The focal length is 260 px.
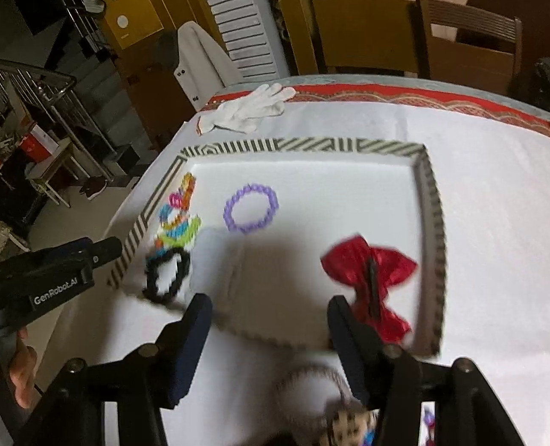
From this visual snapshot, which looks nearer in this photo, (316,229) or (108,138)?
(316,229)

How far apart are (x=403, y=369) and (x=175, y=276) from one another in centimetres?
24.7

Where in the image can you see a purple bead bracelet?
(251, 207)

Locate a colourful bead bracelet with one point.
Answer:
(179, 199)

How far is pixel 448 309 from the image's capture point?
0.183m

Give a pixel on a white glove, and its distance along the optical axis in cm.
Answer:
[249, 111], 43.6 cm

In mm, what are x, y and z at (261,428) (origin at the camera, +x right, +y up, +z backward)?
(-9, -167, -164)

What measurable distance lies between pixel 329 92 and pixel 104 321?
0.511 m

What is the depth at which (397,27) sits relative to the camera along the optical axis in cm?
59.7

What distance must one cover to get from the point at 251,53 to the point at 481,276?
1077 millimetres

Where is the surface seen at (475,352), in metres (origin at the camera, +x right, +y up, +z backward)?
(0.173, -0.107, -0.153)

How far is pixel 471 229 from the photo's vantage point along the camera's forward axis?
21.8cm

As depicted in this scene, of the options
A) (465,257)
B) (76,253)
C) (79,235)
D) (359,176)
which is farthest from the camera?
(79,235)

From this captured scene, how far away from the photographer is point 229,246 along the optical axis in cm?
23.6

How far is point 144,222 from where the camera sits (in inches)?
11.89

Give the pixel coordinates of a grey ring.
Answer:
(313,376)

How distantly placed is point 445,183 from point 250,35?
3.126 feet

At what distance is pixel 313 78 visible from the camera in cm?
48.5

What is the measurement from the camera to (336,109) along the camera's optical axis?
0.392 m

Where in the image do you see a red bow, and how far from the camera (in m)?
[371, 278], 0.200 m

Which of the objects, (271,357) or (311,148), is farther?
(311,148)

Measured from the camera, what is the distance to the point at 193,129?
1.535 feet

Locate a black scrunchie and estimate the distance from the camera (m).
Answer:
(166,276), 0.273 m
